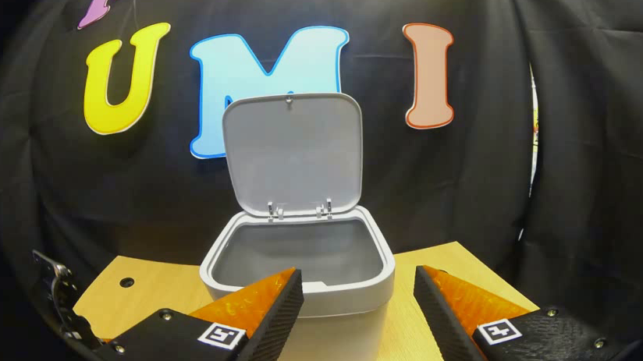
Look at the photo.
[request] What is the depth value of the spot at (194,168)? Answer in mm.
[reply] 543
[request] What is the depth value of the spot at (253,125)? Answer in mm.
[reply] 334
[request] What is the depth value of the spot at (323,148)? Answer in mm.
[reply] 351
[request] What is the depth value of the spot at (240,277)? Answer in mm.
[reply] 366
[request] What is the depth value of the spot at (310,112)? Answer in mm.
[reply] 328
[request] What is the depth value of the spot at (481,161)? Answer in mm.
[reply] 617
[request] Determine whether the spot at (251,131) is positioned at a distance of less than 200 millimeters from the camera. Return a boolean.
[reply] false
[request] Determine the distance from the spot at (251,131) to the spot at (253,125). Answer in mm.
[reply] 10
